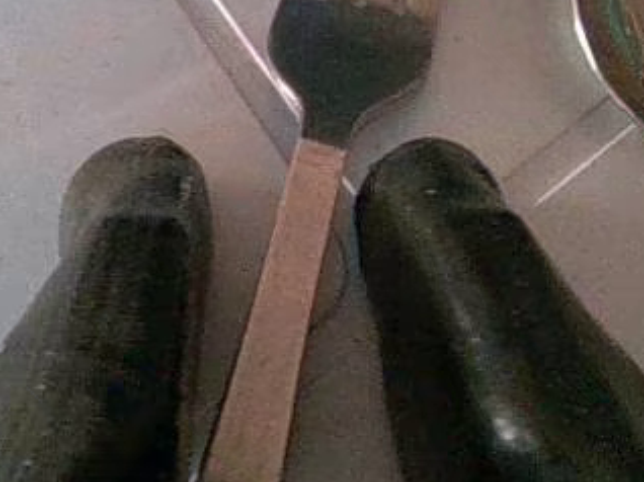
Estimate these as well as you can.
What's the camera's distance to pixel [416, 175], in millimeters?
93 millimeters
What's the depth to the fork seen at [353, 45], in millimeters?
115 millimeters
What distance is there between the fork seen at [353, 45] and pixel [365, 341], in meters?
0.042 meters
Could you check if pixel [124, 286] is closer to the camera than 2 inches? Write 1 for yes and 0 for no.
0
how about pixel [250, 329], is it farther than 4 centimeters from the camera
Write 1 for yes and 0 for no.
1
